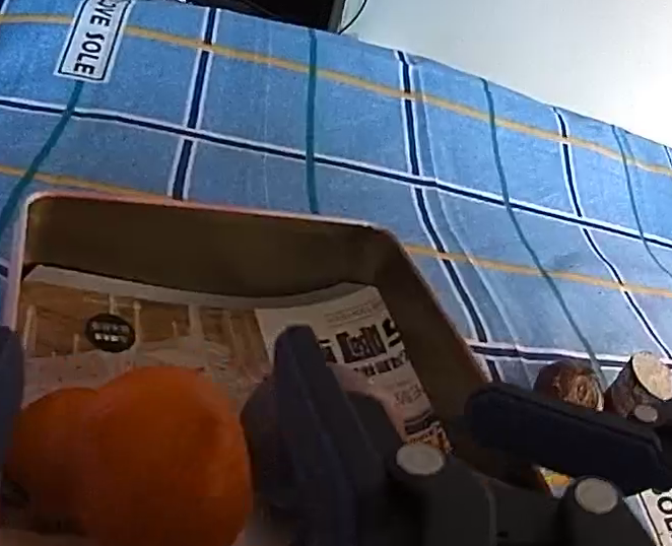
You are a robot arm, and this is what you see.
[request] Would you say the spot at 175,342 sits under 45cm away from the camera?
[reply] Yes.
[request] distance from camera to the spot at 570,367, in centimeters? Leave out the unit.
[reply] 25.9
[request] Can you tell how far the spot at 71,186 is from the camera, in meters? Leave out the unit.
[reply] 0.290
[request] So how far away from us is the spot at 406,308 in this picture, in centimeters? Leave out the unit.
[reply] 24.7
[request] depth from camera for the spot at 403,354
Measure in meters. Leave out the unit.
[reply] 0.247
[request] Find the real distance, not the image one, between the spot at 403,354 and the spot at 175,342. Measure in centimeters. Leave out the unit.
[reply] 9.0
